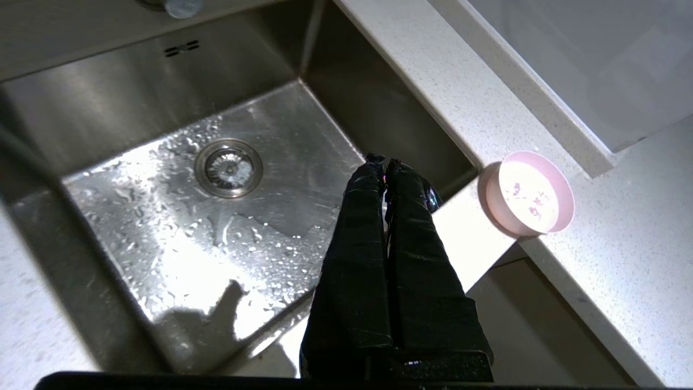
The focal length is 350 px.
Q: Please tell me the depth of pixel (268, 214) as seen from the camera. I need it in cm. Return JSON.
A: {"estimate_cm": 61.6}
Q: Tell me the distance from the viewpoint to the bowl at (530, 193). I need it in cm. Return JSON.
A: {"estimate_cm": 50.4}
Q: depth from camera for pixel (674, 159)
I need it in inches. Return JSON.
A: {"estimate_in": 25.9}
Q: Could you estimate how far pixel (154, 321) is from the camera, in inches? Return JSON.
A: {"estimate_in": 19.7}
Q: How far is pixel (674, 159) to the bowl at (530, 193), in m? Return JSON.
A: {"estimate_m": 0.390}
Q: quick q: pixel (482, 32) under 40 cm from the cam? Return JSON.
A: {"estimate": false}
